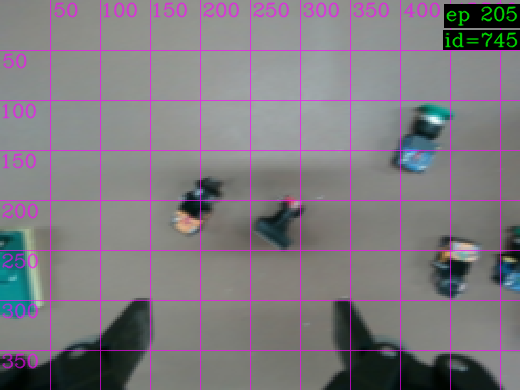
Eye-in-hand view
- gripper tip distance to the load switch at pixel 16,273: 0.42 meters
